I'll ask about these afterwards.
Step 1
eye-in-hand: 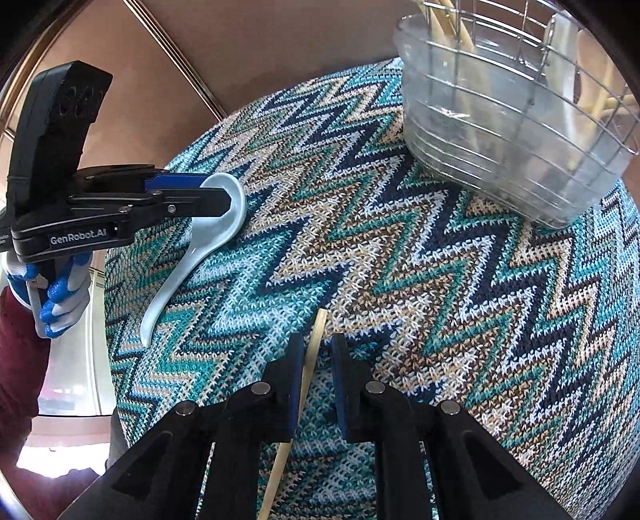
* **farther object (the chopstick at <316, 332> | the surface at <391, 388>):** the chopstick at <316, 332>
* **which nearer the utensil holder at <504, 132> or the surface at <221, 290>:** the utensil holder at <504, 132>
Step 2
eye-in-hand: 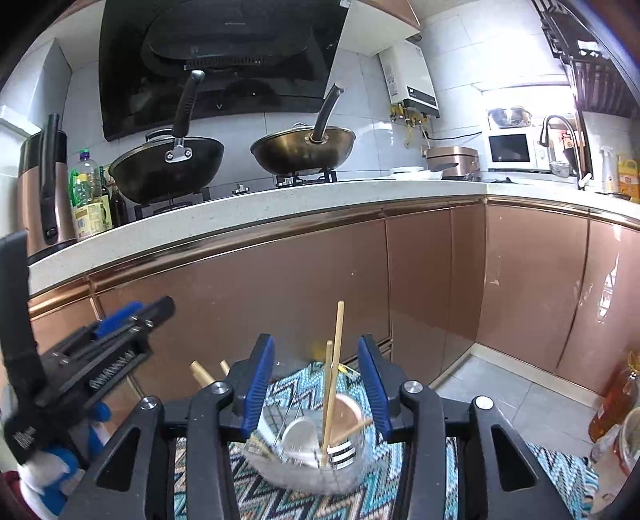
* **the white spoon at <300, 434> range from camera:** 0.194 meters
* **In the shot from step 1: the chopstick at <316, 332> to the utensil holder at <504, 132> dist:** 0.141 meters
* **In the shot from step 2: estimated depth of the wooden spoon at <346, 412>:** 0.202 meters
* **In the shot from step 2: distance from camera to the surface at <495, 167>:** 1.027 meters
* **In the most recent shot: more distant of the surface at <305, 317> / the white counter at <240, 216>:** the surface at <305, 317>
